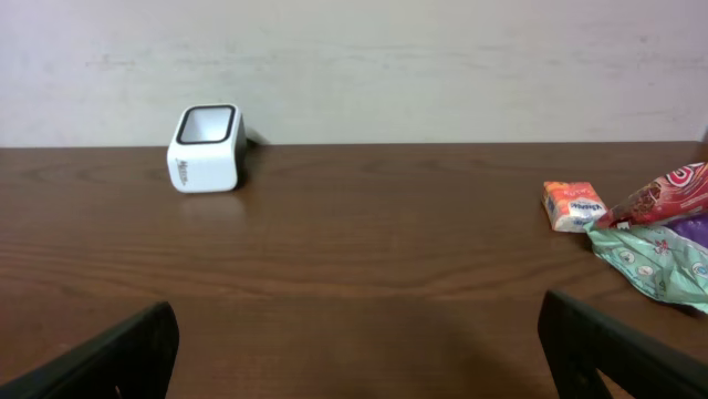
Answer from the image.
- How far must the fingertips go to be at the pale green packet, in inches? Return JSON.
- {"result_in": 13.7}
